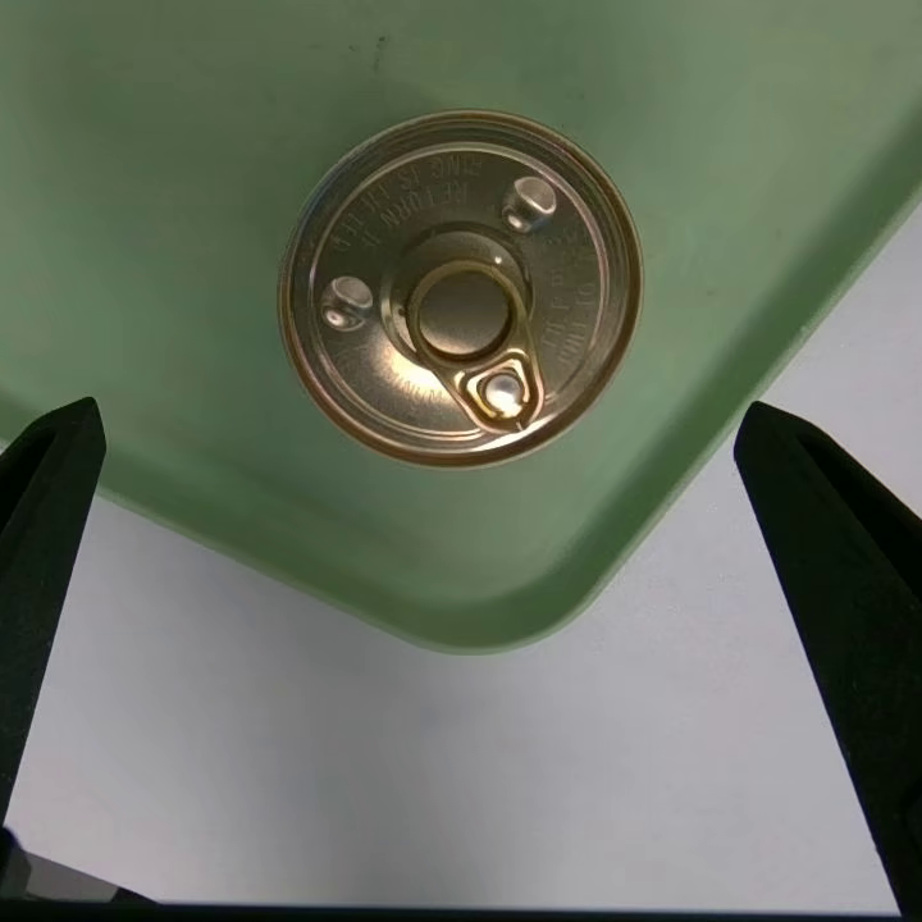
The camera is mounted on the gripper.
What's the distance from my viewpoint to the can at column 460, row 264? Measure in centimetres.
15.2 cm.
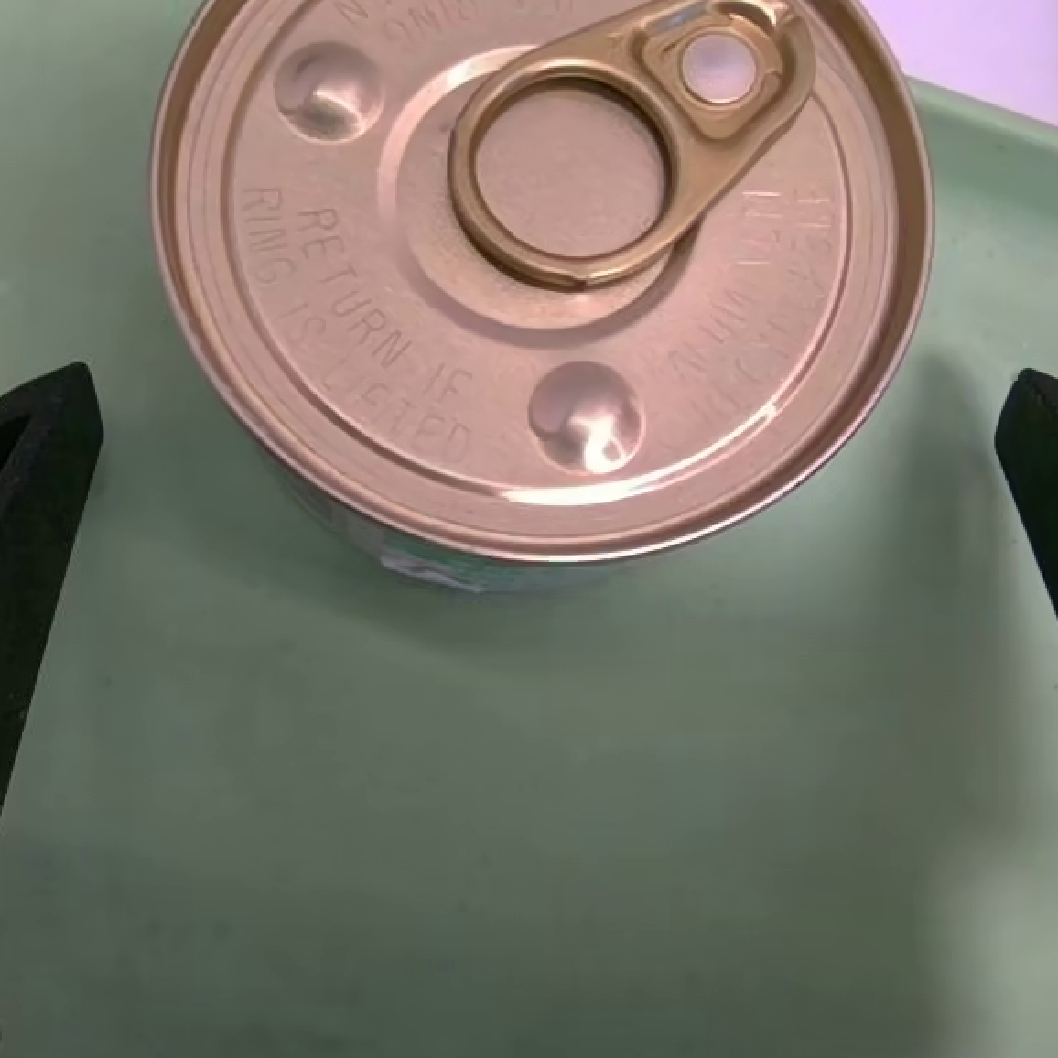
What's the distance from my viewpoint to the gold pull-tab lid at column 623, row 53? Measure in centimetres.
10.2 cm.
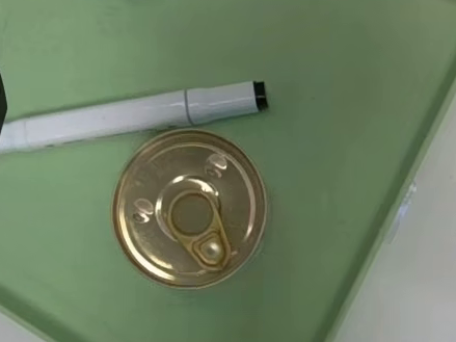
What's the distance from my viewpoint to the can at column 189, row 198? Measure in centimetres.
28.5 cm.
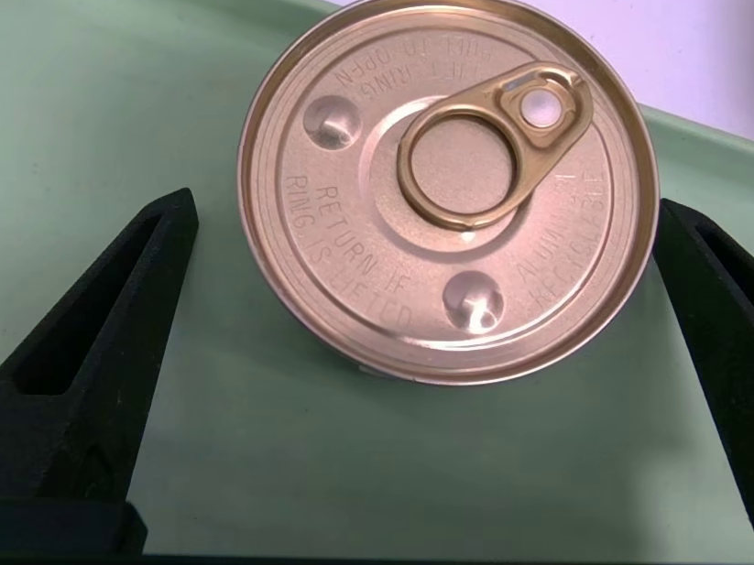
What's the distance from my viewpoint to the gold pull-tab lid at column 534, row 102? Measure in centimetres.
9.9 cm.
